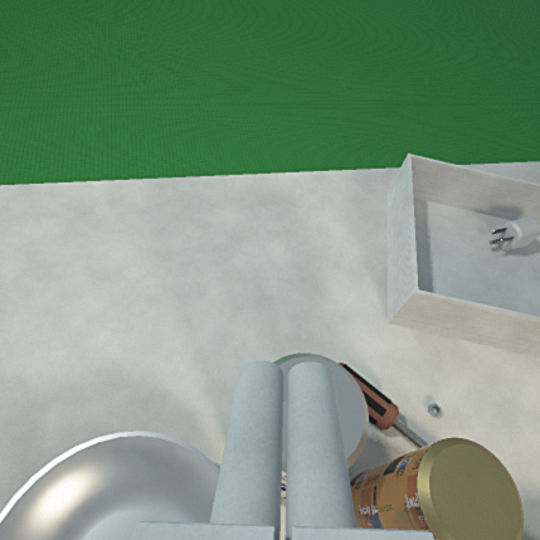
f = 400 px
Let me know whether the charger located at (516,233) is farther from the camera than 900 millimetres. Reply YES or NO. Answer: NO
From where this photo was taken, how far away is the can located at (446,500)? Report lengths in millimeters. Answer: 187 millimetres
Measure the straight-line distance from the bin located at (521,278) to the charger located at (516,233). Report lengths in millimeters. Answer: 51 millimetres
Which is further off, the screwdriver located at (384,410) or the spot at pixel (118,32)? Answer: the spot at pixel (118,32)
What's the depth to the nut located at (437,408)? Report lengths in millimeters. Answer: 347 millimetres
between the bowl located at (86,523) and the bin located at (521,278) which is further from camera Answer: the bin
